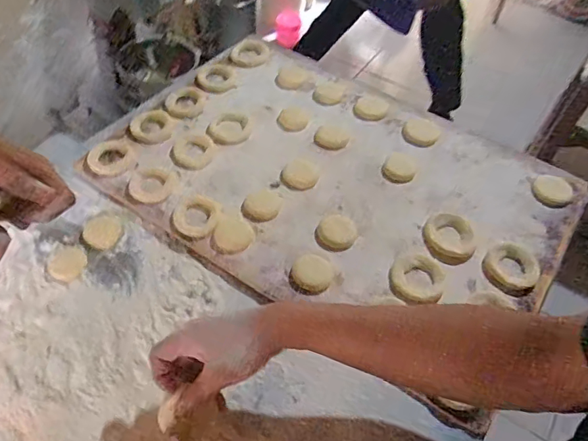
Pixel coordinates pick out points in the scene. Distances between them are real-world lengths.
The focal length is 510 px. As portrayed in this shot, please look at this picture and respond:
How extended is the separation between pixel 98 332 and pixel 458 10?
191.7 cm

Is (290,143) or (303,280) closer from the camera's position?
(303,280)

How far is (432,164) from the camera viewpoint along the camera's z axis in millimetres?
767

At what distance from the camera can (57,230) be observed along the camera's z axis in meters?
0.64

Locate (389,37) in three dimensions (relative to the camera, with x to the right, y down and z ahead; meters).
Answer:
(0.405, -0.778, 2.195)

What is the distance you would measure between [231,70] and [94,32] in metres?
1.20

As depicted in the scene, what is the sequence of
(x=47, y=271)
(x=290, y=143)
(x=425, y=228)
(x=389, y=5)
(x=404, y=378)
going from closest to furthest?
(x=404, y=378) → (x=47, y=271) → (x=425, y=228) → (x=290, y=143) → (x=389, y=5)

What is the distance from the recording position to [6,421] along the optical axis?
1.605 ft

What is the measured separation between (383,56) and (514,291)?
1.91 metres

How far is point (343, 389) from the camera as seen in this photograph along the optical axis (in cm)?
54.7

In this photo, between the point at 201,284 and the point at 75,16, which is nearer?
the point at 201,284

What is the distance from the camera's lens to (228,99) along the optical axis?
0.82 meters

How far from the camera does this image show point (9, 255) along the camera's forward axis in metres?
0.60

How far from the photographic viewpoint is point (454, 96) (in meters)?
2.36

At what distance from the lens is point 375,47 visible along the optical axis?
230.2 cm

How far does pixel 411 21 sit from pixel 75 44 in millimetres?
1299

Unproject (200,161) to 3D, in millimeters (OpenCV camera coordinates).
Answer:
(-134, -84, 729)

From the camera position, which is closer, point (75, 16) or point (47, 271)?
point (47, 271)

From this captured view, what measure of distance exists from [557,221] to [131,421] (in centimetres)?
60.0

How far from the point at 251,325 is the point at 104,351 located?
7.52 inches

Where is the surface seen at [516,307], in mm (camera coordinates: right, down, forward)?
(262, 102, 622)

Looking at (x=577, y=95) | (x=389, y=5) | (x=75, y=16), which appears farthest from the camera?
(x=389, y=5)

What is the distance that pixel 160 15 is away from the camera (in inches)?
72.43
